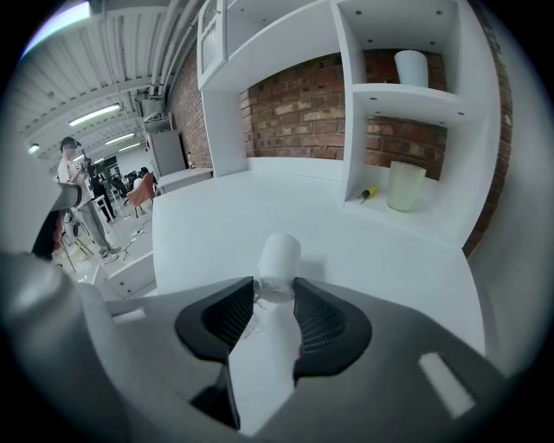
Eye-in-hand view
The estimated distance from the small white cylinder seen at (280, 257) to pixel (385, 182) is 454 mm.
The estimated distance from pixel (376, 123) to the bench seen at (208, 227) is 642 mm.
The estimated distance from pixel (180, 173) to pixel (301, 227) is 1911 mm.
